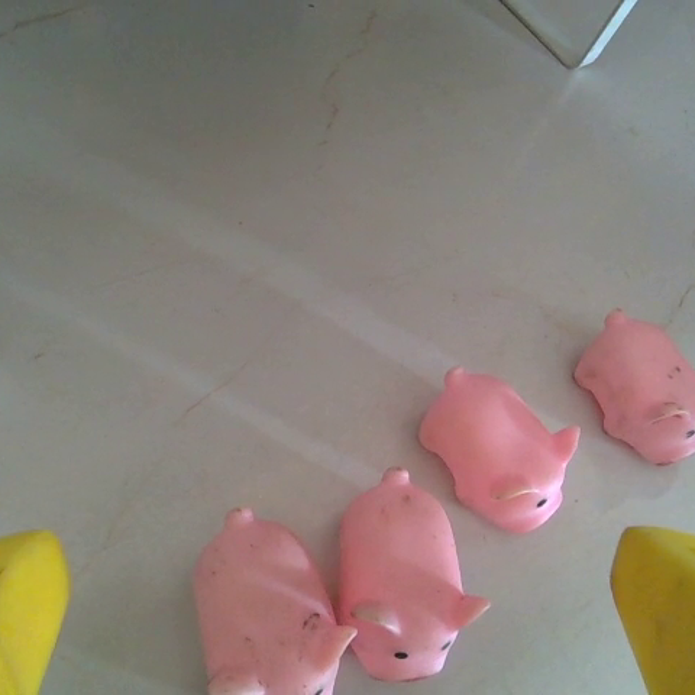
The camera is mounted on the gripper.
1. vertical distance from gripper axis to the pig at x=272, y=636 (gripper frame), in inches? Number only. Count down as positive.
1.4
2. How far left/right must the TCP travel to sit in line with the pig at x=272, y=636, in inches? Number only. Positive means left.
0.5
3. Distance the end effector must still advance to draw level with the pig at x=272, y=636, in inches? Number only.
0.5
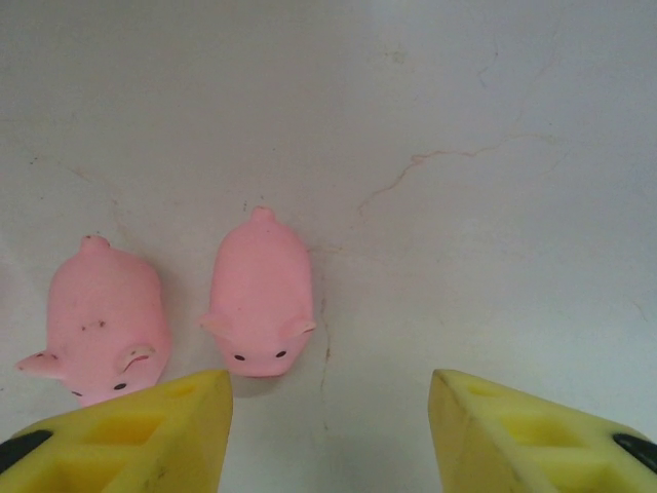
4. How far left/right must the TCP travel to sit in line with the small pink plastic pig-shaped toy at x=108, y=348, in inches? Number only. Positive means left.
2.4
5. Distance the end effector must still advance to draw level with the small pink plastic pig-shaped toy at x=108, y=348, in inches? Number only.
0.5
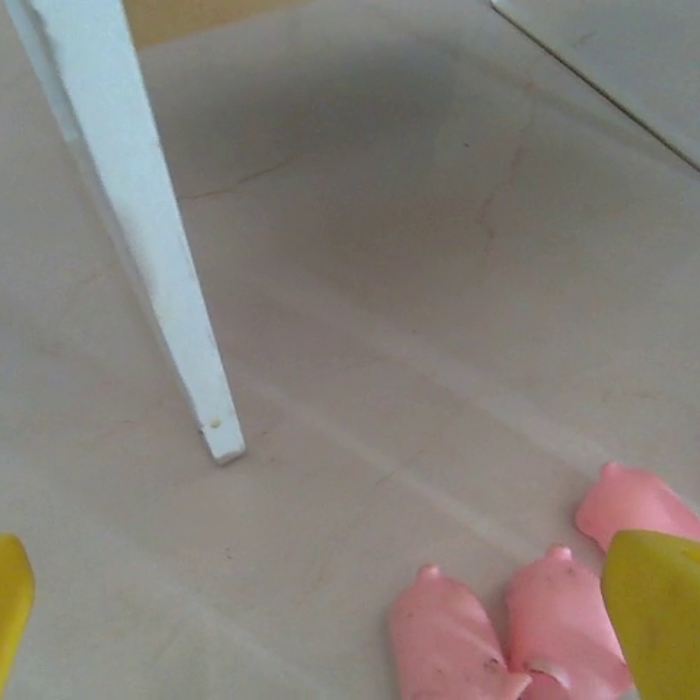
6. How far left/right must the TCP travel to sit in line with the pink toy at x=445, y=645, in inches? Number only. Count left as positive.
-1.4
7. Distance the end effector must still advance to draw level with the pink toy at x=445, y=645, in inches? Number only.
1.4
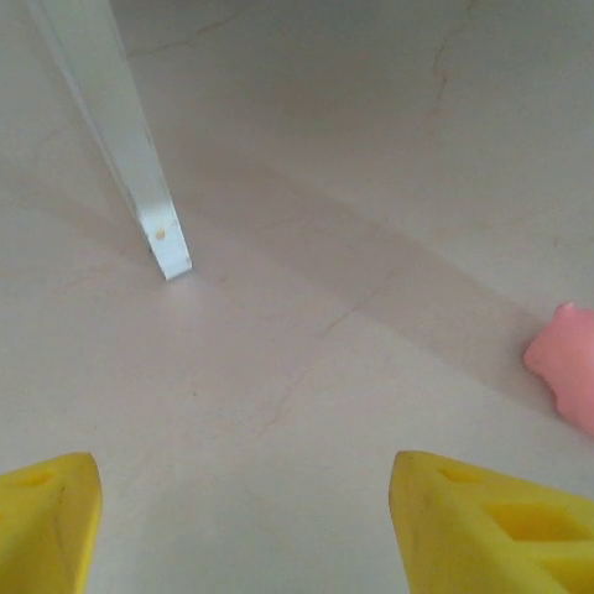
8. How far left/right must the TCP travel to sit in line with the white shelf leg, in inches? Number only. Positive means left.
1.2
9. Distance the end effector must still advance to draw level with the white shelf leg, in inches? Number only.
1.4
